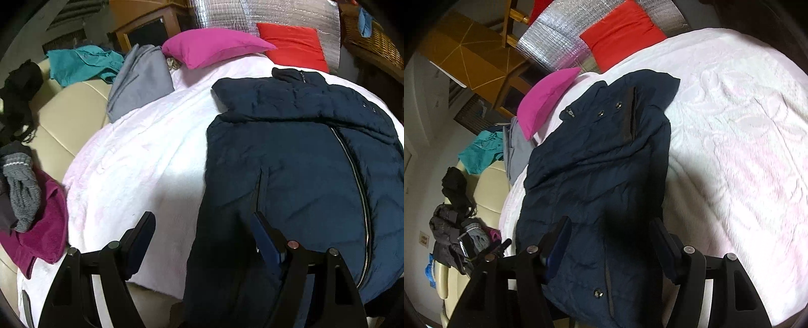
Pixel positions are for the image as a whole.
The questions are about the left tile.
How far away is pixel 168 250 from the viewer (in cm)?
17.4

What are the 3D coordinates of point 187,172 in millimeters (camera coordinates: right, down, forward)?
(-20, -1, 232)

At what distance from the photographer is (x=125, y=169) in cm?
27.1

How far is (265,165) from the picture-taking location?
17.6 cm

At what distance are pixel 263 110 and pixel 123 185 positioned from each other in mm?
272

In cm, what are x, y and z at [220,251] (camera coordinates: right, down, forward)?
(2.0, 8.2, 14.4)

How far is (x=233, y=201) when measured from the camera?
16.7cm

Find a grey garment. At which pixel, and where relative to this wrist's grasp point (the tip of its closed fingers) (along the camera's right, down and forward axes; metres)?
(141, 81), offset (-0.217, -0.368, 0.334)

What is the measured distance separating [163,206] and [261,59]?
638mm

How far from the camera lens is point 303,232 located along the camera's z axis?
12.2cm

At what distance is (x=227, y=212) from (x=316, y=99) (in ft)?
0.817

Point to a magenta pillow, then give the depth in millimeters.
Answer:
[214,45], 374 millimeters

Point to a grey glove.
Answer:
(23, 187)

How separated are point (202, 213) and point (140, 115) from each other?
1.199ft

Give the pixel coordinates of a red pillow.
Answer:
[293,43]

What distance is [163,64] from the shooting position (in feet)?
1.598

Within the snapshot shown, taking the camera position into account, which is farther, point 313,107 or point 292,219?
point 313,107

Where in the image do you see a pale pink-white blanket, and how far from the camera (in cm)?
(141, 157), 27.8 cm

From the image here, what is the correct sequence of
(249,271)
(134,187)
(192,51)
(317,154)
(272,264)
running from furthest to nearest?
1. (192,51)
2. (134,187)
3. (317,154)
4. (249,271)
5. (272,264)

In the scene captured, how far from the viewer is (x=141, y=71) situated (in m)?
0.473

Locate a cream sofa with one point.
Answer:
(66, 116)

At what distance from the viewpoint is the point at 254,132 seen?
21.6 cm

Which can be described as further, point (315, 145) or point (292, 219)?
point (315, 145)
